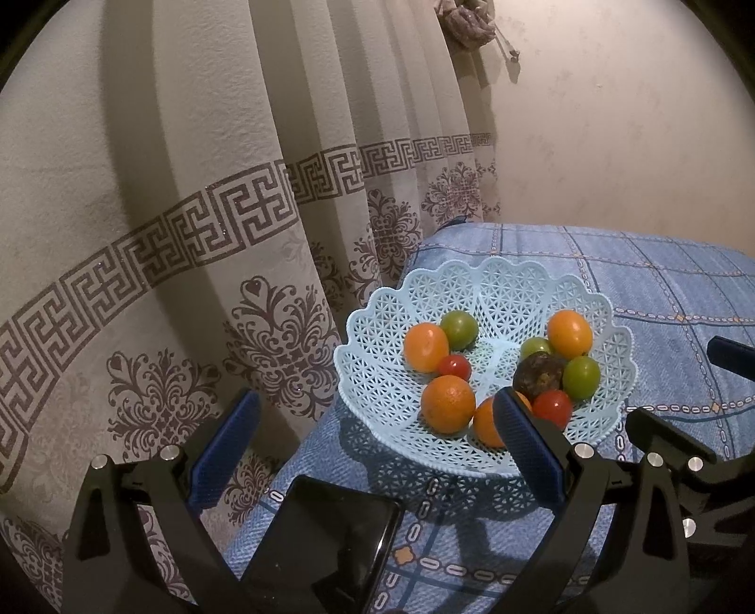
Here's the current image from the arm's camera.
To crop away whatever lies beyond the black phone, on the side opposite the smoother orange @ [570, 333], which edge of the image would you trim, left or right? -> left
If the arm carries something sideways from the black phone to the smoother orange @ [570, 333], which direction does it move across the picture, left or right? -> right
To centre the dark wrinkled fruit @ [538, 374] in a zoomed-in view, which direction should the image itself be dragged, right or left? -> left
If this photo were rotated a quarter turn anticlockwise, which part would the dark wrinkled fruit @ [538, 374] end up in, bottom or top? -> top
